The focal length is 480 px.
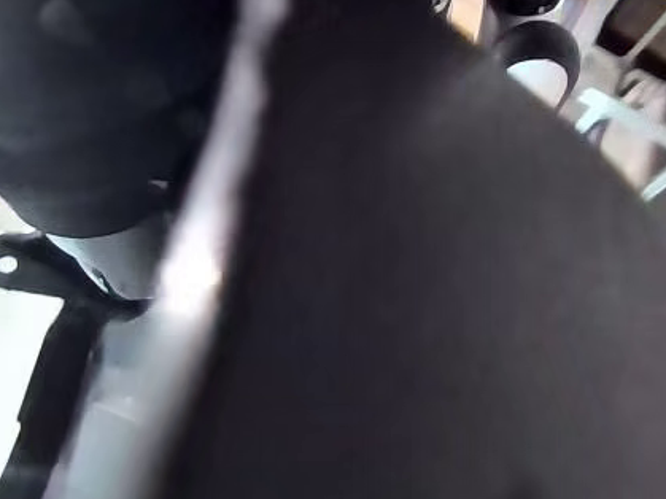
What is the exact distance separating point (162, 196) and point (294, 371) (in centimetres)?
3.1

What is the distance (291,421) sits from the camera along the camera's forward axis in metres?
0.049

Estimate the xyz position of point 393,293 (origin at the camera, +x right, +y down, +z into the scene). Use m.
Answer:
(0.007, 0.005, 0.053)

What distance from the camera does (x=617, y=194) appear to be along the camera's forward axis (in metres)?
0.066

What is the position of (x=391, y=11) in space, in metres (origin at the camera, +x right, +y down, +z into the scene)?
(0.008, -0.033, 0.064)

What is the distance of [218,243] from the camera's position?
0.057m

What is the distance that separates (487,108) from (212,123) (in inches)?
1.42

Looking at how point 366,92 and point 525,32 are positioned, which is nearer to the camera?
point 366,92

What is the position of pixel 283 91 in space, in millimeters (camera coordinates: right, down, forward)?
(-6, -20, 59)

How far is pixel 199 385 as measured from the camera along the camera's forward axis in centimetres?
5.4

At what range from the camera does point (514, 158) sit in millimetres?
62

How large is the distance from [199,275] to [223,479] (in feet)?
0.075

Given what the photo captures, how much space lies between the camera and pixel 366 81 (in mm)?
60

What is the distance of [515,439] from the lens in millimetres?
50

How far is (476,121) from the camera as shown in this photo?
62mm

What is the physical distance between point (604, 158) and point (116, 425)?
0.257 ft

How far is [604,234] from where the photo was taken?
0.207 feet

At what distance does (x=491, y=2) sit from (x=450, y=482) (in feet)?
0.353

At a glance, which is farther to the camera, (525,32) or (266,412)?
(525,32)

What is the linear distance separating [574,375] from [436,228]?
0.023m
